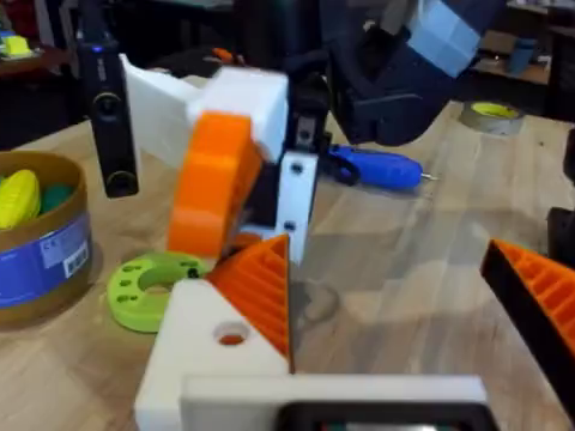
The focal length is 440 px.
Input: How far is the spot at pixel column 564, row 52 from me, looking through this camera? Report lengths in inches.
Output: About 55.5 inches from the camera.
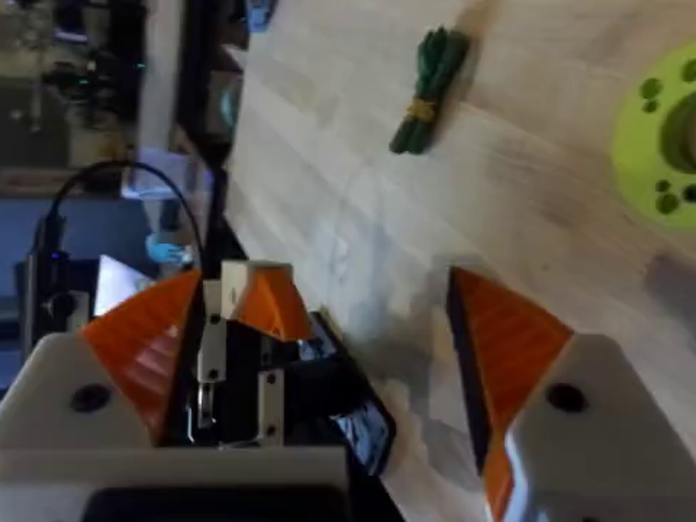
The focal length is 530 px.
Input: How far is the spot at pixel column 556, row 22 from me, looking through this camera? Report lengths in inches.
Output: About 13.3 inches from the camera.
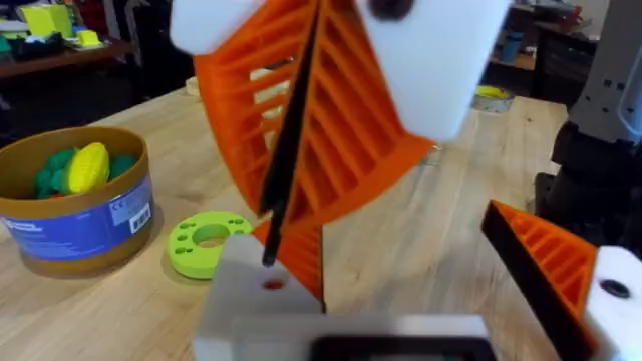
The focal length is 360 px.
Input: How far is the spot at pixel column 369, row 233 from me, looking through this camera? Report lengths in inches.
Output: About 16.8 inches from the camera.
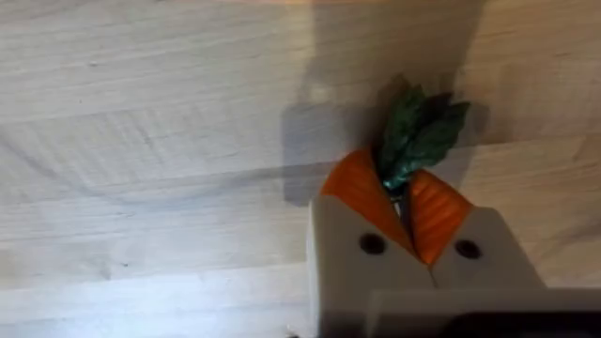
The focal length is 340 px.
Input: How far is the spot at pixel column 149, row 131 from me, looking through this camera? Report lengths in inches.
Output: About 6.6 inches from the camera.
